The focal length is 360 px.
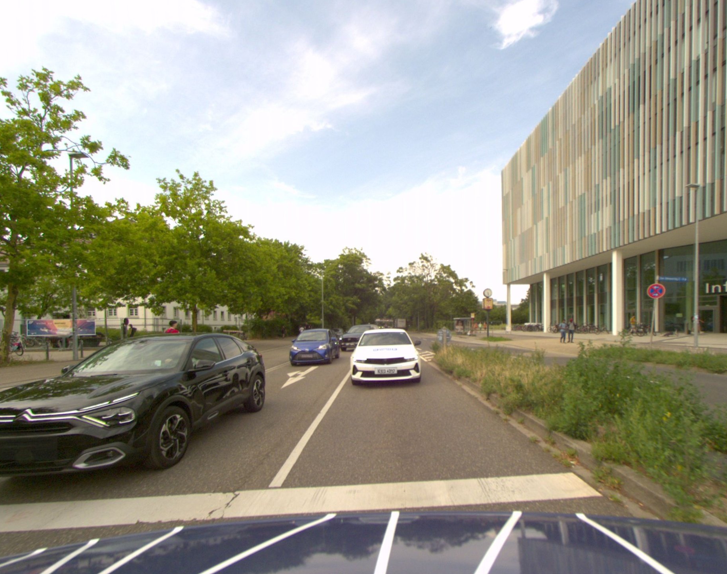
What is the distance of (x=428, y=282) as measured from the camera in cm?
7002

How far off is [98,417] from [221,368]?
240cm

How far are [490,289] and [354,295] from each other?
3438 centimetres

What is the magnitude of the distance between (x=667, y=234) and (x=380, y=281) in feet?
145

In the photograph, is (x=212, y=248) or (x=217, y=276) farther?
(x=217, y=276)

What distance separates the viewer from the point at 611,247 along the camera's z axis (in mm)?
32163

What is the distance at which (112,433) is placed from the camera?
3.68 metres

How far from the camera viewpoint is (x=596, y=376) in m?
4.84

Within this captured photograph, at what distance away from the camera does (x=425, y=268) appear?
76.9 metres

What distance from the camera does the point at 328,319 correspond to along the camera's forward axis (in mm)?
50740

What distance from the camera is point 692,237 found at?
27363 millimetres

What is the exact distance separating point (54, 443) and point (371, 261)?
6177 cm

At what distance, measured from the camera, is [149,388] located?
4447 millimetres

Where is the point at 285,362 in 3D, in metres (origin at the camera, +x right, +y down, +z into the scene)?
(-3.67, 3.67, 17.41)

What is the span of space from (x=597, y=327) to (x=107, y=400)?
158ft

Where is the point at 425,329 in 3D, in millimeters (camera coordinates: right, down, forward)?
(13777, 9293, 77136)

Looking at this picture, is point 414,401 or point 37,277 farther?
point 37,277

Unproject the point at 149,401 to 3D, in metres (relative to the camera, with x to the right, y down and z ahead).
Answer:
(-2.31, 1.27, 4.05)

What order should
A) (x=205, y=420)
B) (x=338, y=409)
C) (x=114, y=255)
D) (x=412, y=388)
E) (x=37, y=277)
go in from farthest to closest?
(x=114, y=255)
(x=37, y=277)
(x=412, y=388)
(x=338, y=409)
(x=205, y=420)

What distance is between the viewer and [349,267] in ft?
217

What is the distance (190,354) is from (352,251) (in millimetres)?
71779

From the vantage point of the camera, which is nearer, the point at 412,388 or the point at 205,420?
the point at 205,420

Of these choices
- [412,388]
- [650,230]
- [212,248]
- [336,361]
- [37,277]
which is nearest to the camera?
[412,388]
